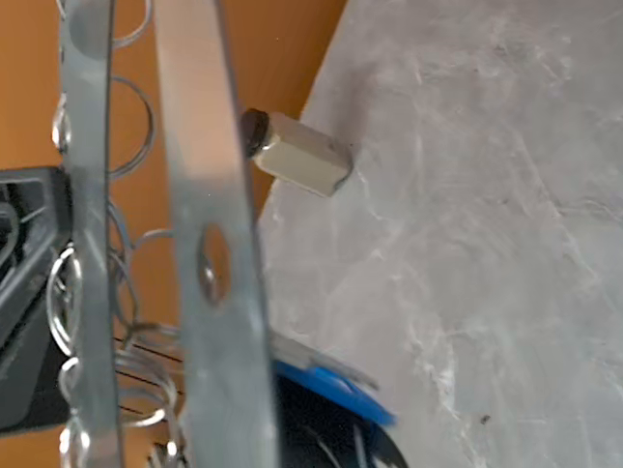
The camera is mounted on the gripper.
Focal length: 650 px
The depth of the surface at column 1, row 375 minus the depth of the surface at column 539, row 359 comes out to -29.2 cm.
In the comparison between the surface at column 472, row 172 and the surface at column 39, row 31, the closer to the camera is the surface at column 472, row 172.
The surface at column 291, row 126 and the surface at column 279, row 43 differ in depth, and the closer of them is the surface at column 291, row 126.
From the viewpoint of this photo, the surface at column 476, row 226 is 50.3 cm away.
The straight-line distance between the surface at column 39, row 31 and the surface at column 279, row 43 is 28.1 cm.
